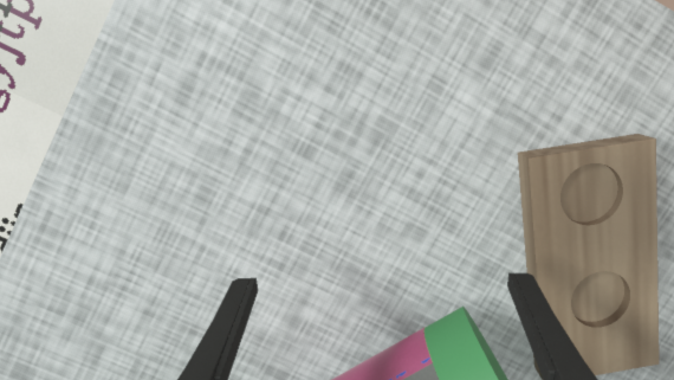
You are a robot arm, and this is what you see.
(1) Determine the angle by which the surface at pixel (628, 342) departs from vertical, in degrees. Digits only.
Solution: 90
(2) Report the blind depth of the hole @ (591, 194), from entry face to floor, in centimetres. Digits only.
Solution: 0.3
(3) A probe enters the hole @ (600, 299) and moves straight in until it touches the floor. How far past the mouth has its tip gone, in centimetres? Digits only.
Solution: 0.4
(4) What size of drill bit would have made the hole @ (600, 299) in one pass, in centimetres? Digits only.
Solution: 2.2
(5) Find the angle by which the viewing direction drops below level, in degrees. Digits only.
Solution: 73
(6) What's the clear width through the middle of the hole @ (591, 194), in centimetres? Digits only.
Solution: 2.2
